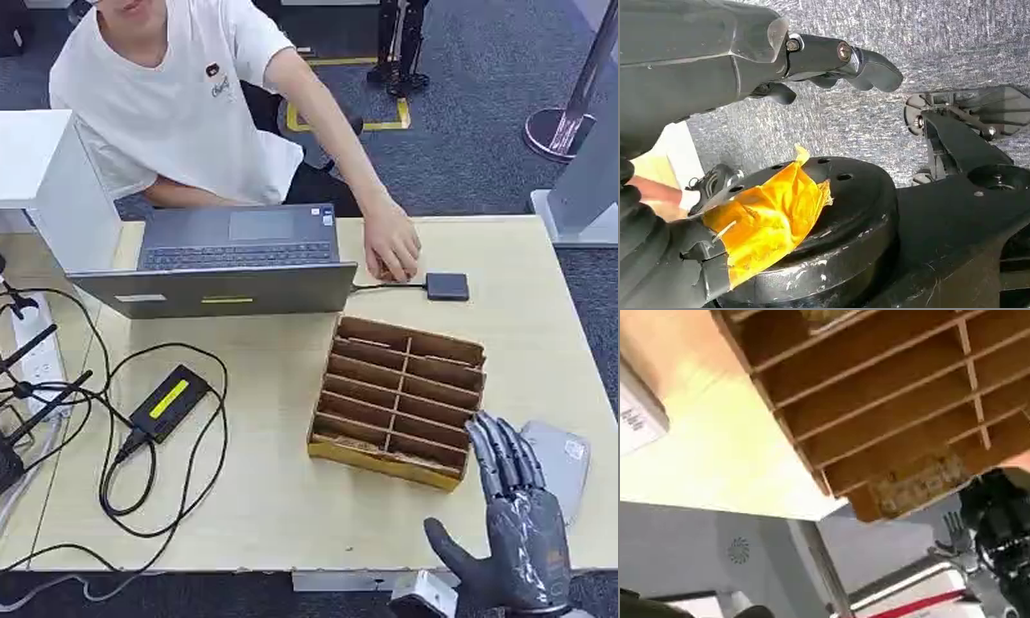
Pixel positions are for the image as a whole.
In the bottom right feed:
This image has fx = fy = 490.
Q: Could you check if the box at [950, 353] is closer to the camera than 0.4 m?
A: Yes.
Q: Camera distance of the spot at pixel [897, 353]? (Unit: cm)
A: 26.9 cm.
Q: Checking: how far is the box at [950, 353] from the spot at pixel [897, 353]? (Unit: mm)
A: The distance is about 28 mm.
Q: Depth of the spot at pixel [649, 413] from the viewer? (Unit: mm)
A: About 325 mm from the camera.
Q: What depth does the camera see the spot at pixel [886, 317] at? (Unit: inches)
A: The camera is 9.9 in from the spot at pixel [886, 317].
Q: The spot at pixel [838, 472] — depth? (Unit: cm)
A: Around 30.8 cm.
